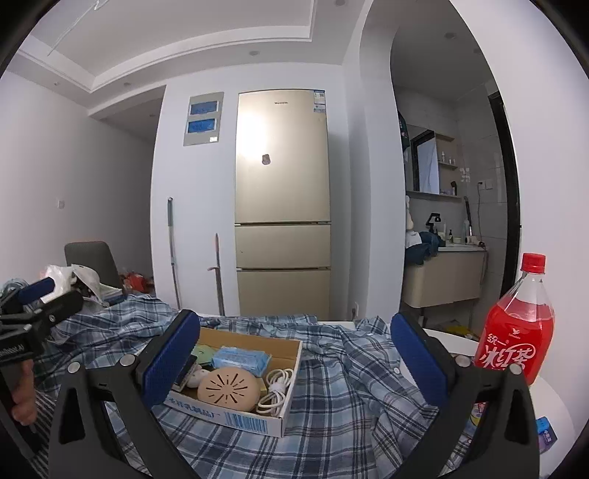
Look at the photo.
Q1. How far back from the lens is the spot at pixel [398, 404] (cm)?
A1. approximately 18.4 centimetres

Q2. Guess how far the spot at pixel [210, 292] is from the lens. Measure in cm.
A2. approximately 176.1 centimetres

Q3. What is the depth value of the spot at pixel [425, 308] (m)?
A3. approximately 1.726 metres

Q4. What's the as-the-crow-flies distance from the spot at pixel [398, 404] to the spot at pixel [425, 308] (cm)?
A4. approximately 191.1 centimetres

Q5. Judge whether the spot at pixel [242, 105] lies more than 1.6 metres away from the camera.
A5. no

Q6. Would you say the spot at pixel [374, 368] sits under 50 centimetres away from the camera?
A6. yes

